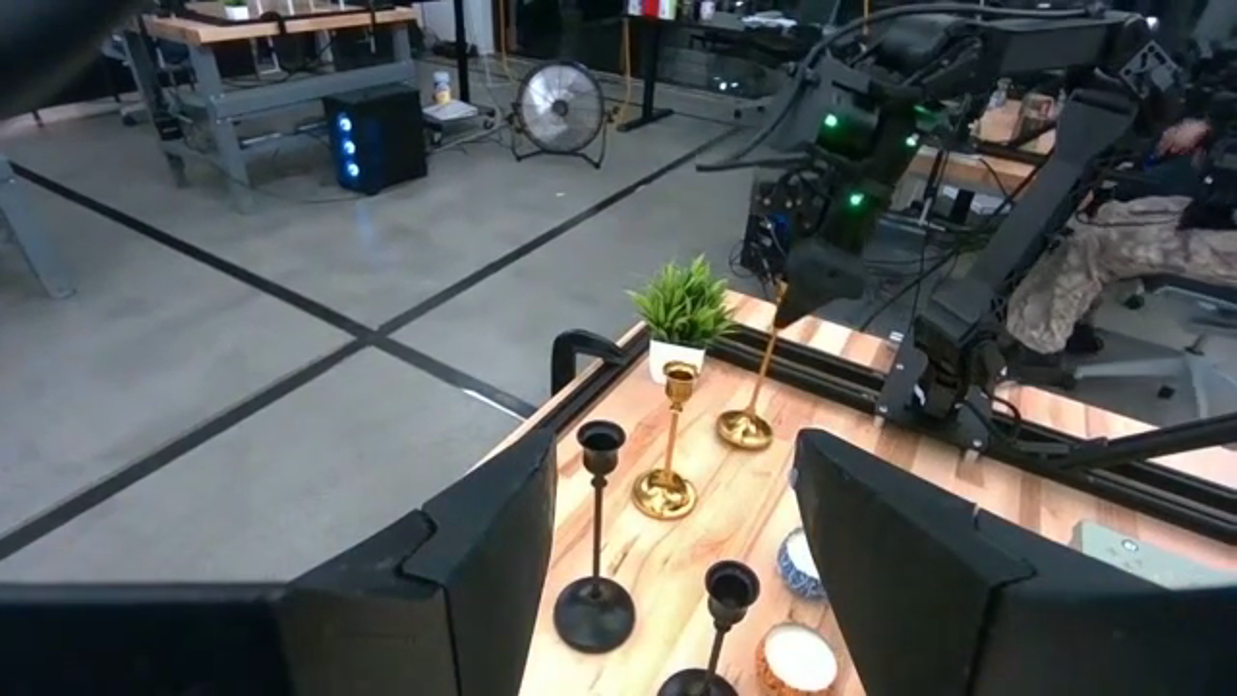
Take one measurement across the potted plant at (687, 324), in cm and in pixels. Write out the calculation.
Real size ≈ 13.7 cm
Endpoints: (672, 263), (698, 368)
Apparent size = √((698 - 672)² + (368 - 263)²) = 108 px
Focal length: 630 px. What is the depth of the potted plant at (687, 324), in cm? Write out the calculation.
Depth = focal length × real size / apparent size = 630 × 13.7 / 108 = 79.9 cm
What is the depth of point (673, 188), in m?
4.14
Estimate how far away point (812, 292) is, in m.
0.55
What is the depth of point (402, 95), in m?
3.73
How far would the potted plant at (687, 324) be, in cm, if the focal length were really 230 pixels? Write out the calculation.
Depth = focal length × real size / apparent size = 230 × 13.7 / 108 = 29.2 cm
